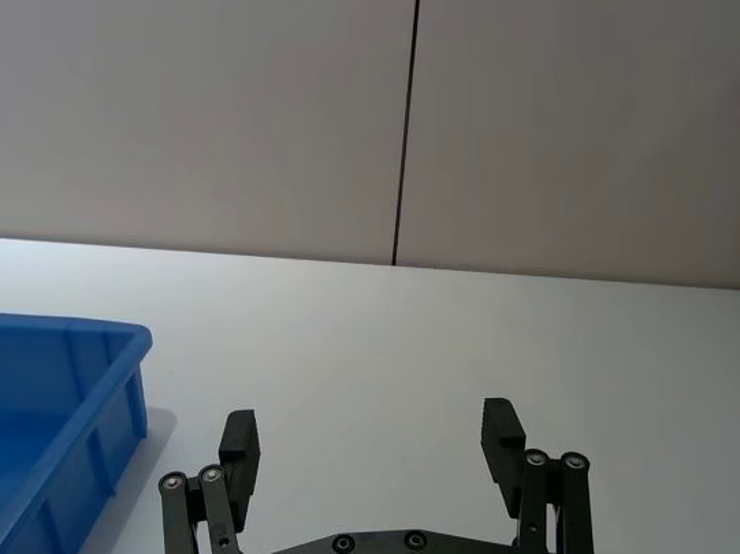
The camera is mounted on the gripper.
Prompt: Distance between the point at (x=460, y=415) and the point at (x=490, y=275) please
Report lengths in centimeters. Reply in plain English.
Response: Close to 23.6 cm.

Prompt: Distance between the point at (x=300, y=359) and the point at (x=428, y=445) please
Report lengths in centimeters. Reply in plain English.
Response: Close to 12.9 cm.

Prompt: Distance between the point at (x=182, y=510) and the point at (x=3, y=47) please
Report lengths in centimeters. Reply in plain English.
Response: Close to 56.3 cm.

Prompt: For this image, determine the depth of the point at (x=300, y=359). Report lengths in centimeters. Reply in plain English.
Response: Its depth is about 43.1 cm.

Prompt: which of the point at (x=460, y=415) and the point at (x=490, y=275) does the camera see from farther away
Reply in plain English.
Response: the point at (x=490, y=275)

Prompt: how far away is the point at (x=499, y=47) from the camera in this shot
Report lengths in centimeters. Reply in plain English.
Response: Estimated at 49.7 cm.

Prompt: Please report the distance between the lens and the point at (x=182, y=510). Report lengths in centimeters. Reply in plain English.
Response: It's 13.9 cm away.

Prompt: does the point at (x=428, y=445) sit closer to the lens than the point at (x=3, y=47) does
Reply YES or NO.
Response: YES

